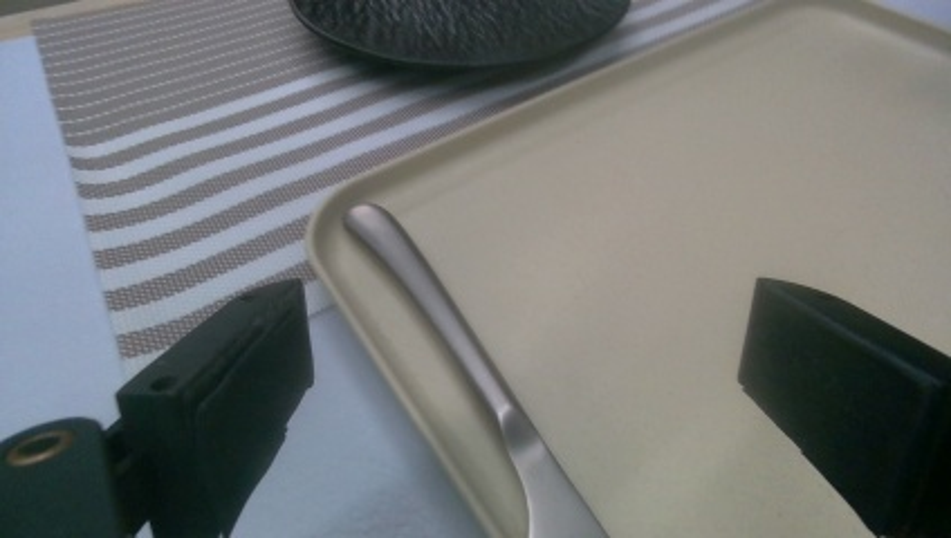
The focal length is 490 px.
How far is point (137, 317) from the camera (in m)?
0.173
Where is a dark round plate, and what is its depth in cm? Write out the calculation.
Location: (420, 32)
Endpoints: (317, 33), (604, 33)
Apparent size = 604 − 317 = 287 px
True size ≈ 15.5 cm
Distance from the camera = focal length × true size / apparent size = 490 × 15.5 / 287 = 26.5 cm
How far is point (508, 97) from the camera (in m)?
0.259
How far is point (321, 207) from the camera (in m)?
0.190
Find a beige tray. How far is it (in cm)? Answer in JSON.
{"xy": [734, 162], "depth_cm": 23.0}
